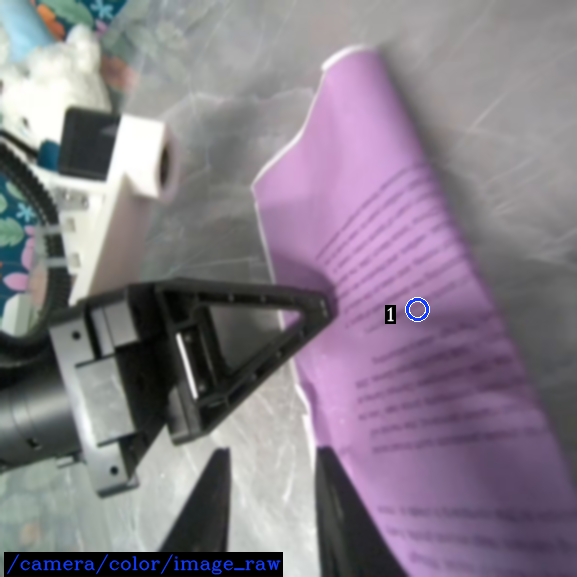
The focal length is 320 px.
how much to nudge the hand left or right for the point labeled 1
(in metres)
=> right by 0.061
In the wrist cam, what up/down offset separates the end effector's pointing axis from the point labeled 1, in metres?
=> up by 0.021
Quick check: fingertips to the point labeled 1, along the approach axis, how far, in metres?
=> 0.048
